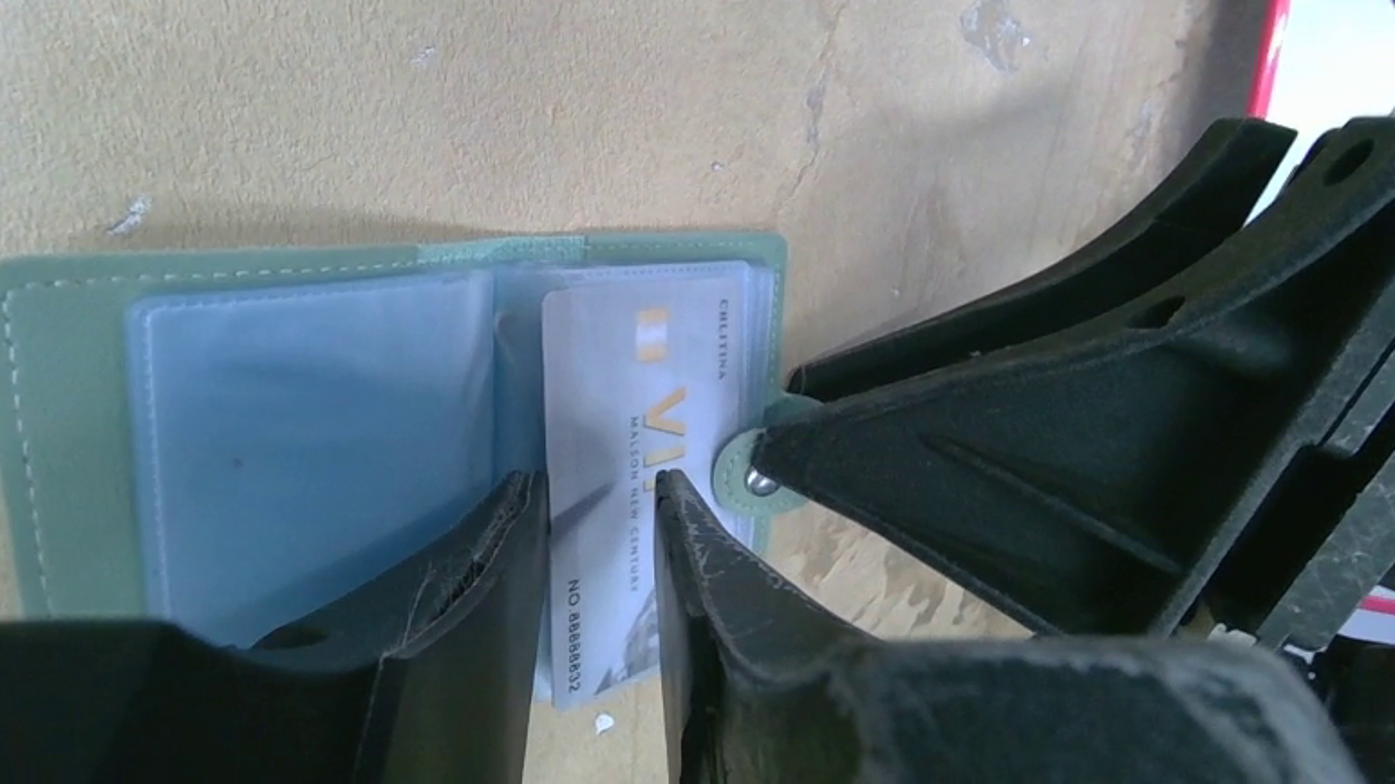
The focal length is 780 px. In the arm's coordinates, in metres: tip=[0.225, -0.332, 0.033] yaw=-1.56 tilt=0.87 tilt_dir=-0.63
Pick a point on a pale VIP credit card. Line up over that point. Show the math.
Pale VIP credit card: pixel (647, 360)
Spot straight below the gripper: (576, 477)
Offset right in the image ≈ 0.016 m
Offset up in the image ≈ 0.023 m
Image right, in the arm's axes = (cos(yaw), sin(yaw)) = (cos(-1.56), sin(-1.56)) = (0.011, -1.000)
Image up, in the arm's axes = (-sin(yaw), cos(yaw)) = (1.000, 0.011)
Move = offset right × image right + offset up × image up = 0.016 × (0.011, -1.000) + 0.023 × (1.000, 0.011) = (0.023, -0.016) m
Goal = tip + move = (0.225, -0.332) + (0.023, -0.016) = (0.248, -0.348) m
Distance to move = √(0.023² + (-0.016)²) = 0.028 m
Already lined up (within 0.02 m)? 0.028 ≥ 0.02, so no
